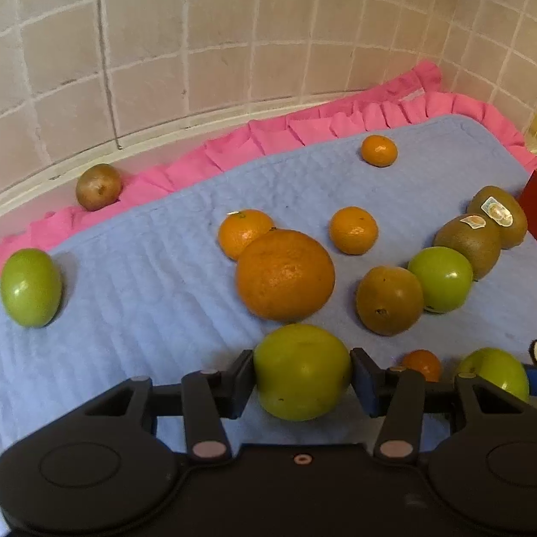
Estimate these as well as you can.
If you cropped rows off the bottom of the photo one at a time, which of the big orange at (x=285, y=274) or the yellow-green apple would disappear first?

The yellow-green apple

If the image is read out row by row starting from the top, is the big orange at (x=285, y=274) reached before the yellow-green apple?

Yes

